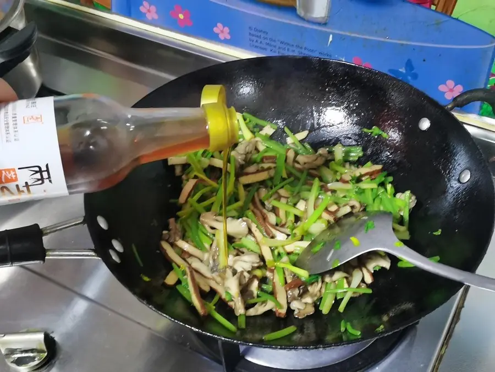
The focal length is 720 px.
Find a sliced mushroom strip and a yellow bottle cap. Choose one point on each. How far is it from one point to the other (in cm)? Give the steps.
Sliced mushroom strip: at (231, 224), depth: about 58.3 cm
Yellow bottle cap: at (221, 125), depth: about 47.2 cm
Gap across the image: about 7.0 cm
Depth gap = 58.3 - 47.2 = 11.1 cm
Straight-line distance = sqrt(gap across the image^2 + depth gap^2) = sqrt(7.0^2 + 11.1^2) = 13.1 cm
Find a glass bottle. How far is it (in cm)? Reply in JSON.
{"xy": [131, 137], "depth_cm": 50.2}
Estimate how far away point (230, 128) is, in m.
0.475
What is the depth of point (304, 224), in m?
0.592
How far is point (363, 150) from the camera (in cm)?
64.5
